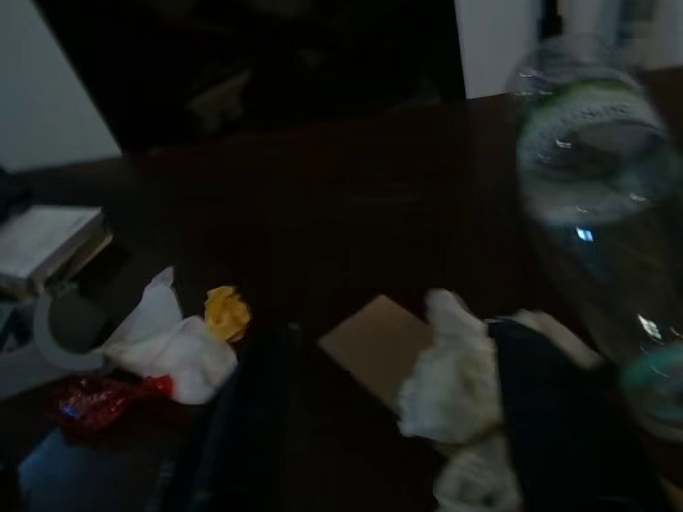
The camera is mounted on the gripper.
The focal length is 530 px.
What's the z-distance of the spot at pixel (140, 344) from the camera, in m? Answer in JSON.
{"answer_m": 0.322}
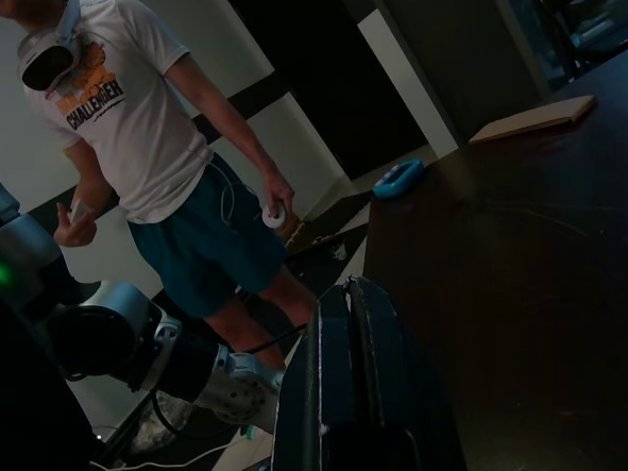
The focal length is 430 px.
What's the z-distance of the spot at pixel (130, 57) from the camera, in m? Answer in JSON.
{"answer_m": 1.079}
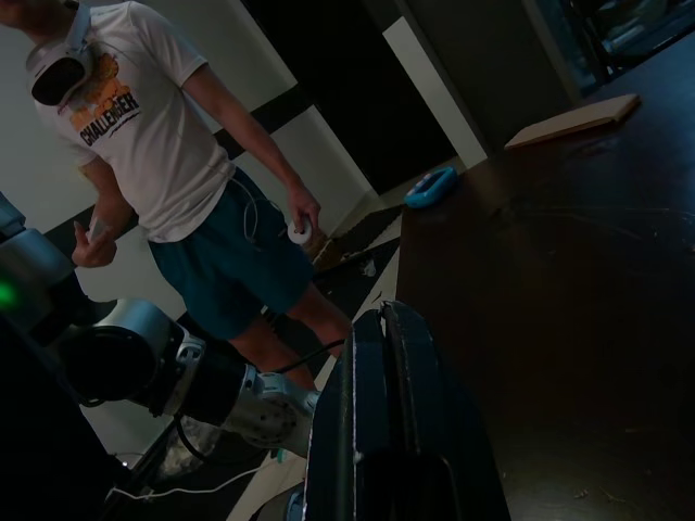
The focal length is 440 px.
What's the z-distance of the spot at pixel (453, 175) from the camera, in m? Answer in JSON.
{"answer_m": 0.603}
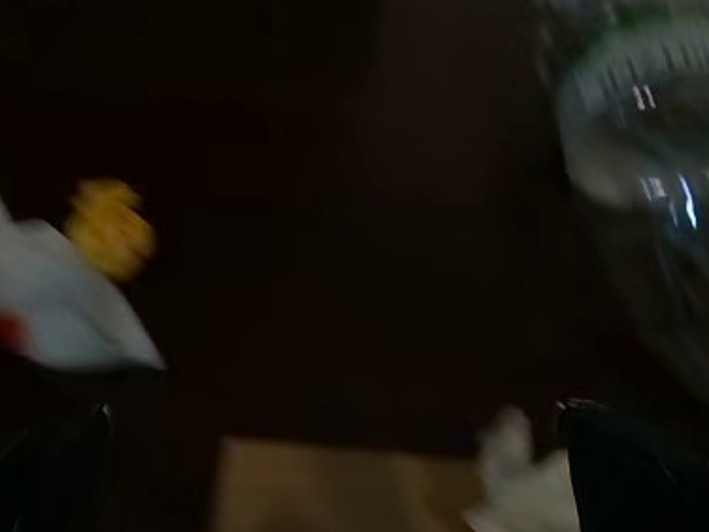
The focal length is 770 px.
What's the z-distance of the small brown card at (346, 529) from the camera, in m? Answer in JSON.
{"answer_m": 0.227}
